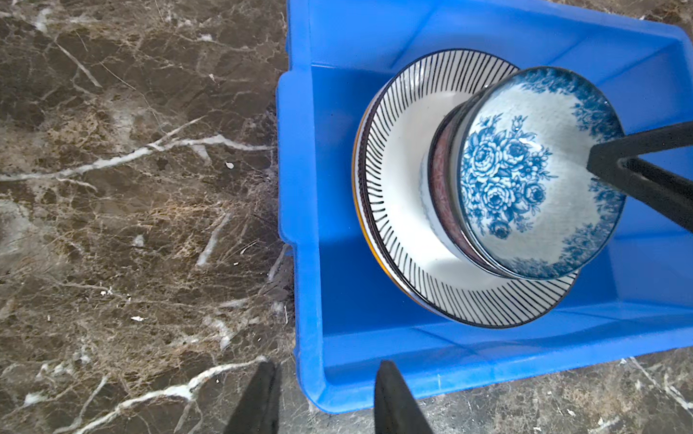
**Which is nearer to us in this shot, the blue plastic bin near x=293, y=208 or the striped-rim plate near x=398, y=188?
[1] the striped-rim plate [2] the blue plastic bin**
[2]

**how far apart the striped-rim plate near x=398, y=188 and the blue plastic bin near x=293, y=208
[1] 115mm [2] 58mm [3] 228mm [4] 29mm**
[1]

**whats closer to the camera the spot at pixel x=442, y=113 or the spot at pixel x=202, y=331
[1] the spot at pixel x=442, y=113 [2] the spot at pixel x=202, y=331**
[2]

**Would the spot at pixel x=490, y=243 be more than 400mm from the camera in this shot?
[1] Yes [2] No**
[2]

